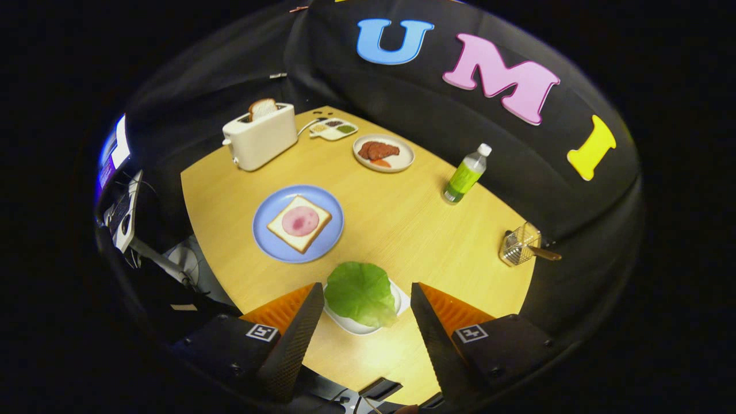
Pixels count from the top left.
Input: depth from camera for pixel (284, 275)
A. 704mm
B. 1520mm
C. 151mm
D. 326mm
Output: D. 326mm
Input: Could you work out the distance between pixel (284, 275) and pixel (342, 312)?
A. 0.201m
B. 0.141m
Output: B. 0.141m
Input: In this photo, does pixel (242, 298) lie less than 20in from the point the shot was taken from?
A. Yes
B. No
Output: A. Yes
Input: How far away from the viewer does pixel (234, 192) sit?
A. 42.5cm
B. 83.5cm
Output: A. 42.5cm
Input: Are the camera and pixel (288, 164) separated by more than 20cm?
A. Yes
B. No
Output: A. Yes
